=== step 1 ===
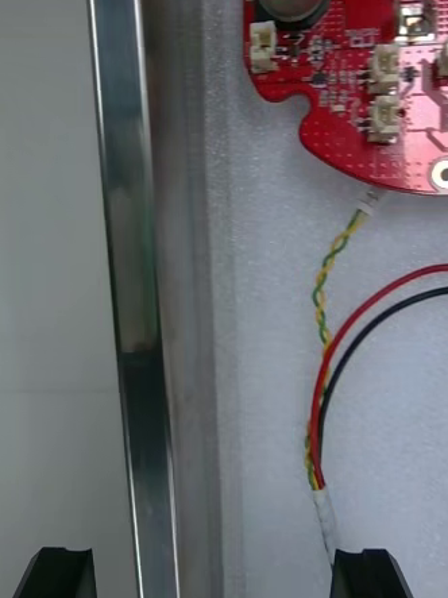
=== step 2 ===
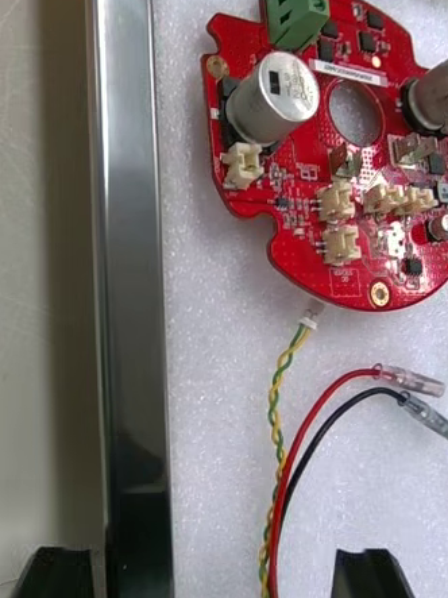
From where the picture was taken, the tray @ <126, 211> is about 111 millimetres away.
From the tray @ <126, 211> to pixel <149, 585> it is 79 millimetres.
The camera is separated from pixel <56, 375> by 120 millimetres.
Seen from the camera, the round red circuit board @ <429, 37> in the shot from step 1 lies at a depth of 116 millimetres.
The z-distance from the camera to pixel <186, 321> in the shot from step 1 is 133 millimetres.
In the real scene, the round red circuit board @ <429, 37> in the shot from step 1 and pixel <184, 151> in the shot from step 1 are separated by 60 millimetres, point to point.
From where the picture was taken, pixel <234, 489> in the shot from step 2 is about 144 millimetres away.
